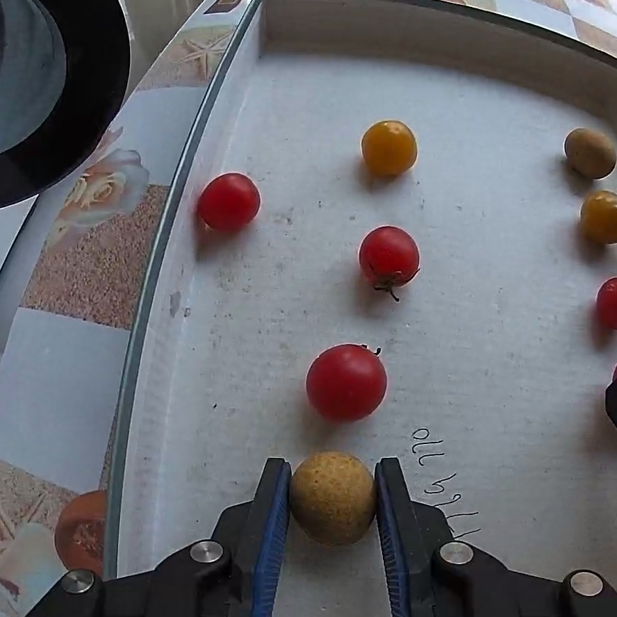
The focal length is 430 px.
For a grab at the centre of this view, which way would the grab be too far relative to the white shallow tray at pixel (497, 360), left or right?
left
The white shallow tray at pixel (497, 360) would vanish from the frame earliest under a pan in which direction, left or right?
left
